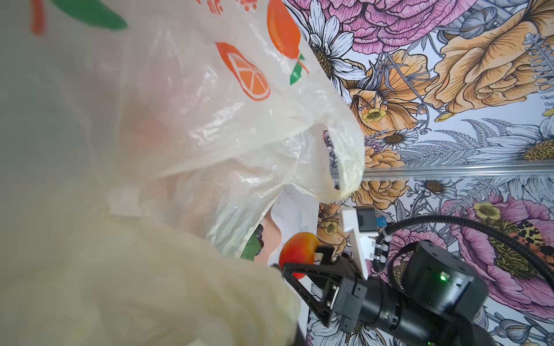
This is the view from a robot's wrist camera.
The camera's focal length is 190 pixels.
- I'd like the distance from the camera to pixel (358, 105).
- approx. 0.591 m
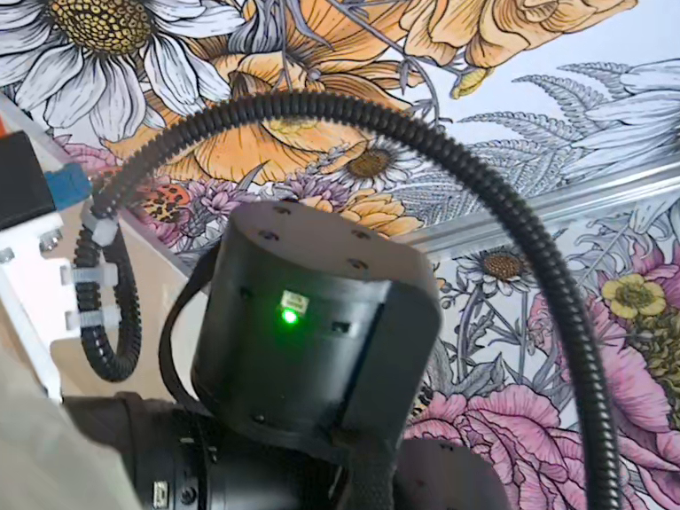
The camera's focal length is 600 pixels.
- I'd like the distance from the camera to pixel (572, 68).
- approx. 0.772 m
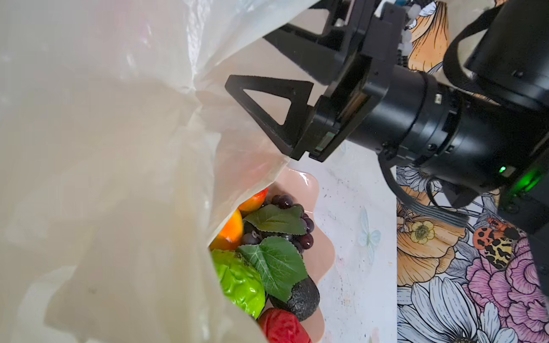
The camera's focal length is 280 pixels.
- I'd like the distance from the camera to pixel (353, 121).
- approx. 0.187 m
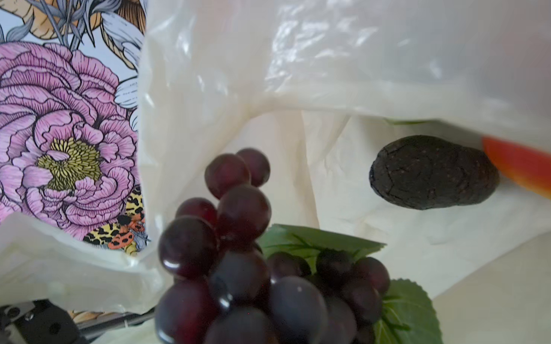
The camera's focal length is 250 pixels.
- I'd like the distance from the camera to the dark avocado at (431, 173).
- approx. 0.188 m
